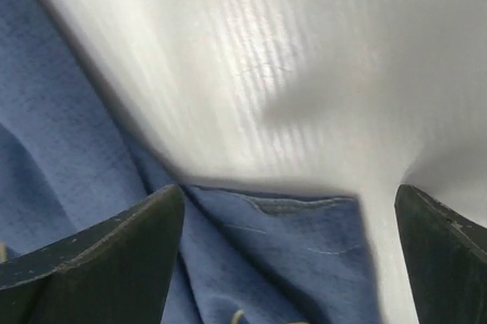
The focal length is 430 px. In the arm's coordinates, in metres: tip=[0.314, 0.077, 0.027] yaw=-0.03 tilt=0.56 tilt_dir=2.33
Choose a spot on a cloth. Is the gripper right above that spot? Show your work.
Cloth: pixel (272, 307)
Spot straight below the gripper: (305, 172)
Gap right in the image: about -0.014 m
Gap up in the image: about -0.074 m
Image right, in the arm's axes = (cos(yaw), sin(yaw)) = (cos(-0.03), sin(-0.03)) = (1.000, -0.030)
Image up, in the arm's axes = (-sin(yaw), cos(yaw)) = (0.030, 1.000)
Move = gap right * image right + gap up * image up = -0.014 * (1.000, -0.030) + (-0.074) * (0.030, 1.000) = (-0.016, -0.074) m
Target = tip + move = (0.314, 0.077) + (-0.016, -0.074) = (0.298, 0.003) m
Distance to move = sqrt((-0.016)^2 + (-0.074)^2) = 0.076 m
Lined up (within 0.02 m)? 0.076 >= 0.02, so no
